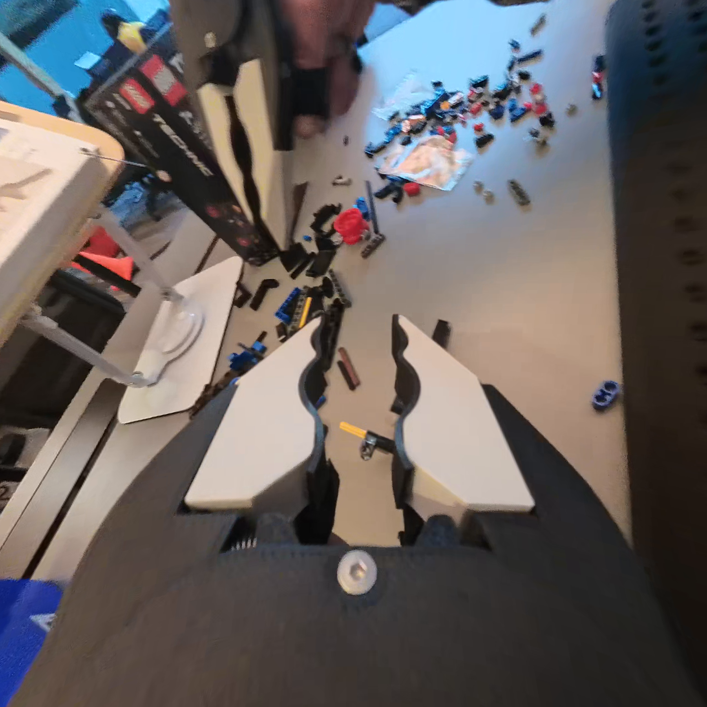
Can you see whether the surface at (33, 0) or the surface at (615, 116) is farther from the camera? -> the surface at (33, 0)
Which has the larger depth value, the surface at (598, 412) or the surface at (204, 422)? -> the surface at (598, 412)
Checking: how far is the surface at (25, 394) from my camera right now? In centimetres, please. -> approximately 109.1 cm
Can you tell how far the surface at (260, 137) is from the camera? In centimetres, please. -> approximately 18.5 cm
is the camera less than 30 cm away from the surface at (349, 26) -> yep
